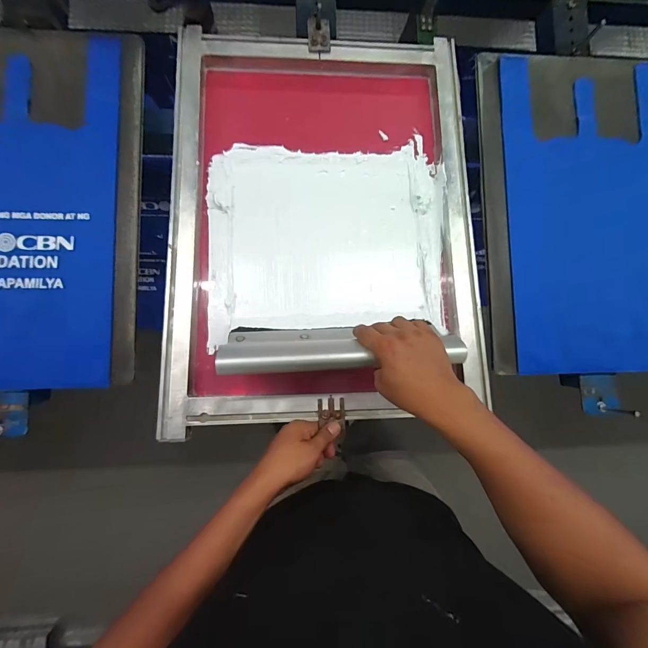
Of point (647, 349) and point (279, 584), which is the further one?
point (647, 349)

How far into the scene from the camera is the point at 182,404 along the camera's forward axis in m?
0.461

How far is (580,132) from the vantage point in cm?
62.8

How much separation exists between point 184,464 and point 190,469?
0.069ft

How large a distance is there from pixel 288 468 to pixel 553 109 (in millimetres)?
783

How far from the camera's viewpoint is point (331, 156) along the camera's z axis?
0.566m

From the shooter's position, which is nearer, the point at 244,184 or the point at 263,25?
the point at 244,184

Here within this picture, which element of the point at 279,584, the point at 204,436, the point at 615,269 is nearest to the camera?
the point at 279,584

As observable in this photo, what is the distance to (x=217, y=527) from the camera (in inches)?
14.33

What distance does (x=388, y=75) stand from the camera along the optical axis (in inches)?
23.09

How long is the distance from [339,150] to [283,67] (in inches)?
6.84

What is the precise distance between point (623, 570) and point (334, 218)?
1.692 feet

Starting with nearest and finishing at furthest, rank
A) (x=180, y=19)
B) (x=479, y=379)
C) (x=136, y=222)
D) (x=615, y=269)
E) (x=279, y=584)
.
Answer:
1. (x=279, y=584)
2. (x=479, y=379)
3. (x=136, y=222)
4. (x=615, y=269)
5. (x=180, y=19)

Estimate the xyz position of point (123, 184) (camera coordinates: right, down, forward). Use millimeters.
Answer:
(-332, -231, 548)

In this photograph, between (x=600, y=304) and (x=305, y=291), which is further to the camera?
(x=600, y=304)

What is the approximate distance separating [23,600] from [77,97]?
1.688 metres

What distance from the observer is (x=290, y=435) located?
1.411ft

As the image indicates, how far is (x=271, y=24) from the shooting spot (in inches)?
56.41

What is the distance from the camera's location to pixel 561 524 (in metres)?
0.293

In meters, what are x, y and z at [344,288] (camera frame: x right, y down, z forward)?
(0.033, -0.056, 0.529)

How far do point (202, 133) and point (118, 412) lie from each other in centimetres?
56.6

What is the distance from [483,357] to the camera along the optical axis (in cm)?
50.3

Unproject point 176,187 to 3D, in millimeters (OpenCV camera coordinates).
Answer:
(-228, -210, 512)
